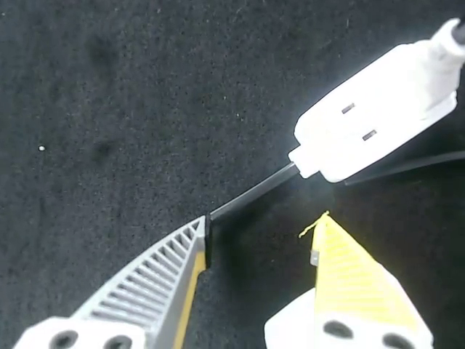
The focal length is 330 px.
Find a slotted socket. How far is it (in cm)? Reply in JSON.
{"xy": [363, 121], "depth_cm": 11.7}
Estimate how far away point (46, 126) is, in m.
0.152
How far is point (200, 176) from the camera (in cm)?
14.2
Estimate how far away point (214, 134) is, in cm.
14.3
